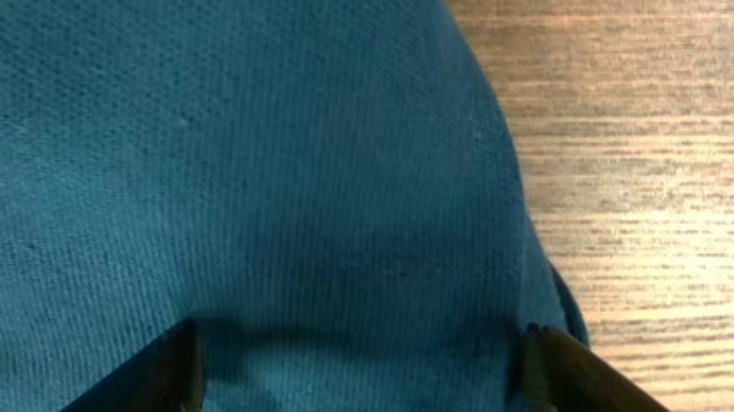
Relative to my fingertips, how far to the side is the blue cloth at (x=161, y=122)?
1: 4 centimetres to the left 2: 4 centimetres to the right
=> 1
What is the forward (approach-axis) distance from the jaw tips to the blue cloth at (x=161, y=122)?
=> 2 centimetres
